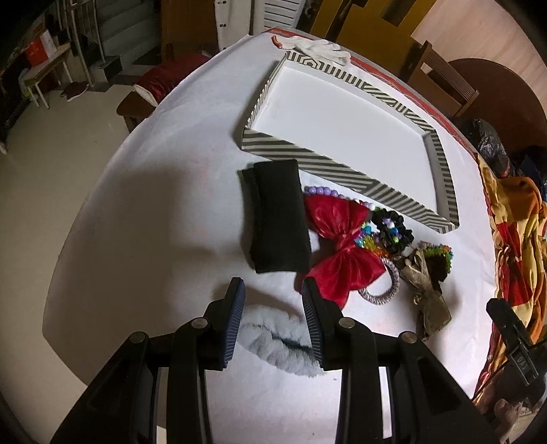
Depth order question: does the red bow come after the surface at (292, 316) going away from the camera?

yep

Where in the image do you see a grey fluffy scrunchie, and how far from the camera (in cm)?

(277, 342), 13 cm

